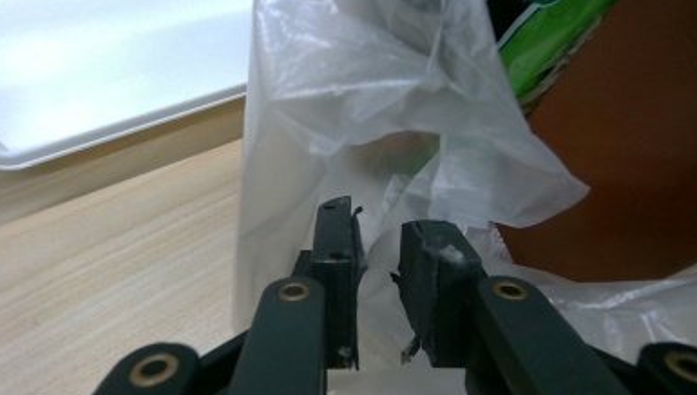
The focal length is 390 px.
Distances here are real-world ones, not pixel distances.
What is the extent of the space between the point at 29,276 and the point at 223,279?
69mm

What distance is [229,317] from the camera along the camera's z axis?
0.15m

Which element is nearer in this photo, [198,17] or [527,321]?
[527,321]

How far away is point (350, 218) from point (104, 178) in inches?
5.29

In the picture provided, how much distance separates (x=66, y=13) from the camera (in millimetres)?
230

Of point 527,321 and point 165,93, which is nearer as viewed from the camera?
point 527,321

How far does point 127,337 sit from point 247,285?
0.04 m

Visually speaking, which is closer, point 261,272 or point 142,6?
point 261,272

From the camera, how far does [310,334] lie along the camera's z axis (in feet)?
0.20

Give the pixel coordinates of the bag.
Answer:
[370,120]

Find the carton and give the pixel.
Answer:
(650, 147)

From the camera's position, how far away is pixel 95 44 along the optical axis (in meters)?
0.22

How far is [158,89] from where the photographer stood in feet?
0.68

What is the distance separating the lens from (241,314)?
0.488ft

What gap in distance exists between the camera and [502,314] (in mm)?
65

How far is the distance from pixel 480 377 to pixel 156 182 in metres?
0.16

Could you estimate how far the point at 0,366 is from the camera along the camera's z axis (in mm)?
126

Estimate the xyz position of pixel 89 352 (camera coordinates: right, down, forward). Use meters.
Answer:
(-0.089, 0.053, 0.133)

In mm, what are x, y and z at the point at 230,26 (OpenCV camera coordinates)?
(-74, -107, 246)
